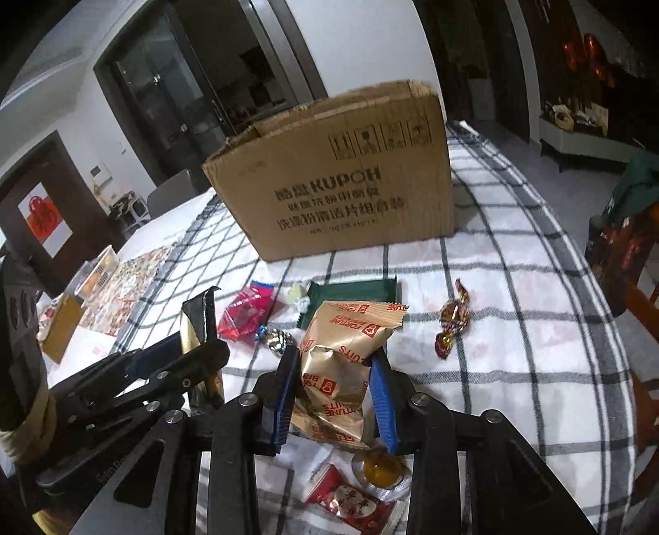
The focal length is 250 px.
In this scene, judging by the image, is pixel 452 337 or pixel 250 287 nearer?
pixel 452 337

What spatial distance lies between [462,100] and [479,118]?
1.070 ft

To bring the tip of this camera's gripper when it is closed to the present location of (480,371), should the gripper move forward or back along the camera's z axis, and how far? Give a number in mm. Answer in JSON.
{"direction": "forward", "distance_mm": 21}

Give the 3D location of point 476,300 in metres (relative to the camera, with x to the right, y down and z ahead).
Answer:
(0.119, 0.014, 0.188)

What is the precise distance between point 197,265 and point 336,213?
11.43 inches

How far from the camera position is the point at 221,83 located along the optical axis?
8.407 ft

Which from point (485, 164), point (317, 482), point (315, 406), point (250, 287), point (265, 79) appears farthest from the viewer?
point (265, 79)

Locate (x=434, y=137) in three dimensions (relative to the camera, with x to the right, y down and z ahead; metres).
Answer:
(0.080, -0.116, 0.166)

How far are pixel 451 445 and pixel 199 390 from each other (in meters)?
0.136

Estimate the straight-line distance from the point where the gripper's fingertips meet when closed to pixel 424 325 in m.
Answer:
0.095

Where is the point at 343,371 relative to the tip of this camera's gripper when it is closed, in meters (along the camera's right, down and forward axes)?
(0.003, 0.001, -0.024)

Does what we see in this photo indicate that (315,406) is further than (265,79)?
No

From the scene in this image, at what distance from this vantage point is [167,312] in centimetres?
34.0

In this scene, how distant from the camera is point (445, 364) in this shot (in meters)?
0.165

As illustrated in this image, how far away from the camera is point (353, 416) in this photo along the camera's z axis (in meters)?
0.102

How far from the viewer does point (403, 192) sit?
213 millimetres

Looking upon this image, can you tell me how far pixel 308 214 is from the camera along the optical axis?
0.816 feet

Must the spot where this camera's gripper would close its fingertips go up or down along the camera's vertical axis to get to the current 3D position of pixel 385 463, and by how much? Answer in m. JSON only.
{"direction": "down", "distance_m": 0.071}

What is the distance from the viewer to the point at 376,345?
0.104 meters

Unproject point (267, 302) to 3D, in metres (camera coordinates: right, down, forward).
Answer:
(-0.065, 0.018, 0.246)

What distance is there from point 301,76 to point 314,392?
5.152 feet

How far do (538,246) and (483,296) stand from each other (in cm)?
9.4

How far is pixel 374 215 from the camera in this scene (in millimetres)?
238

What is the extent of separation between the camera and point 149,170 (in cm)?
151.3

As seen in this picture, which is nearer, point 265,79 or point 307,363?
point 307,363

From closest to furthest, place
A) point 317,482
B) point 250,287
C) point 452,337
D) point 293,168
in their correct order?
point 317,482 → point 452,337 → point 293,168 → point 250,287

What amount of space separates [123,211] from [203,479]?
2.370 meters
